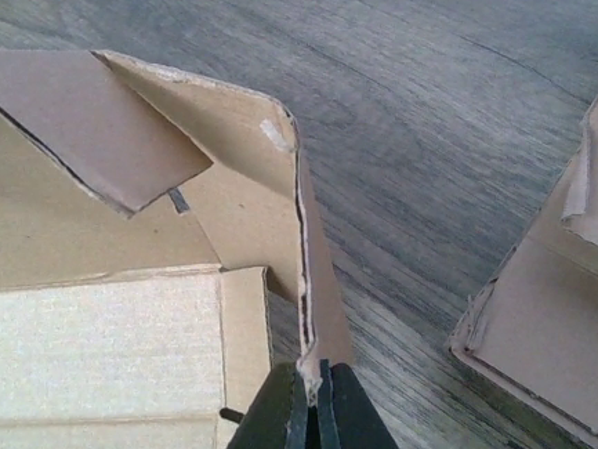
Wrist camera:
Prompt: how far away is the point at (413, 318) from the point at (428, 29)
(in centimetres) Format: JSON
Response: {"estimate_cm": 14.5}

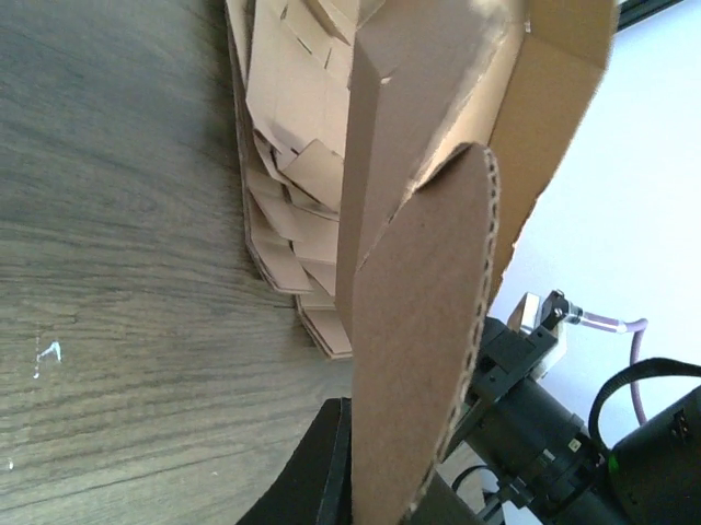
Prompt: how far away is the point at (495, 466) from the point at (588, 502)
(in centimetres) Format: JSON
Response: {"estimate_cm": 4.8}

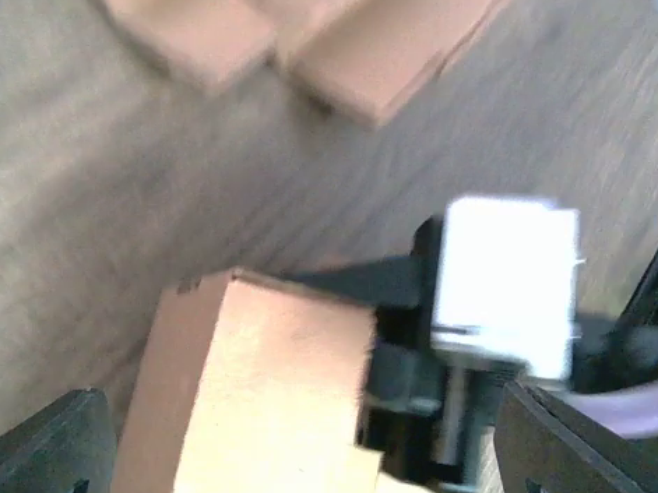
Prompt: how far away is the point at (408, 457) from the point at (261, 342)
(in centimetres) Format: JSON
Response: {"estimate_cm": 7.8}

